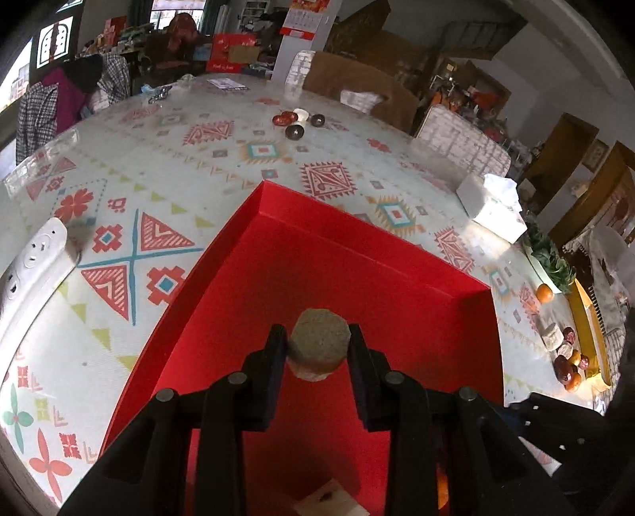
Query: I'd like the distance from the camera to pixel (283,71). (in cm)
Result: 180.8 cm
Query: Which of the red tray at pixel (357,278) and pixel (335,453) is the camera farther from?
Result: the red tray at pixel (357,278)
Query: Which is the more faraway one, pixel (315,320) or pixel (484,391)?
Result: pixel (484,391)
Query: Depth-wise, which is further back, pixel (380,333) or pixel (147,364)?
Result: pixel (380,333)
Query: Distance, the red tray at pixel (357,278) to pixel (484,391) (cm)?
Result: 14.4 cm
